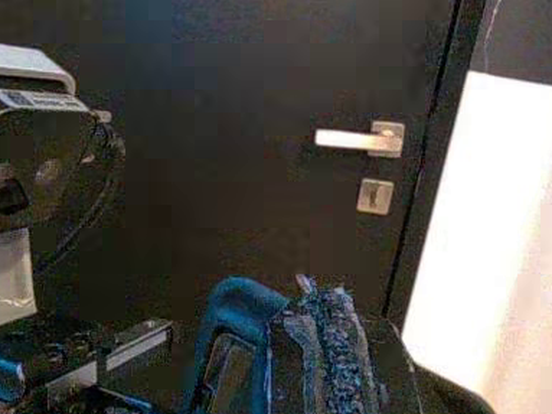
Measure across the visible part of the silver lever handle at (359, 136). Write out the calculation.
True span ≈ 12.8 cm
Edges: (316, 133), (402, 140)
Apparent span = √((402 - 316)² + (140 - 133)²) = 86 px
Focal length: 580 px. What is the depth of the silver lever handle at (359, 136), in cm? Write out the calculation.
Depth = focal length · true span / apparent span = 580 · 12.8 / 86 = 86.3 cm
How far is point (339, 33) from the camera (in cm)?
82.4
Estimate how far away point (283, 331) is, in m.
0.093
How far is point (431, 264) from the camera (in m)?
0.931
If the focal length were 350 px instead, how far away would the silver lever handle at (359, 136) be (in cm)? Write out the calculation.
Depth = focal length · true span / apparent span = 350 · 12.8 / 86 = 52.1 cm
